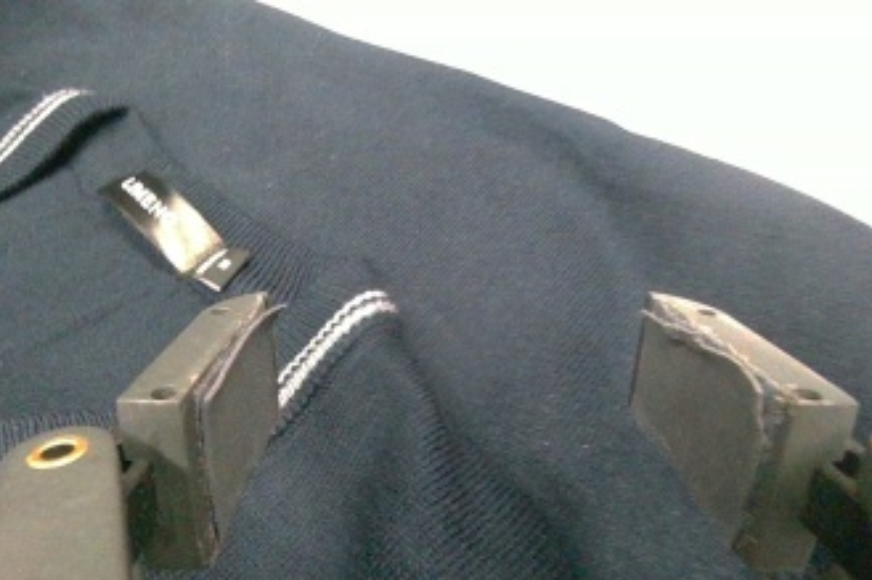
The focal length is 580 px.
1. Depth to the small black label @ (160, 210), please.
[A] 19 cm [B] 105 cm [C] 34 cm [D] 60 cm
[A]
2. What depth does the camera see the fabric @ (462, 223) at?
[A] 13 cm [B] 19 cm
[B]
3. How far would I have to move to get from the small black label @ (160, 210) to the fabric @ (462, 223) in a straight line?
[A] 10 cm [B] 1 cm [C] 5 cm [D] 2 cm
[A]
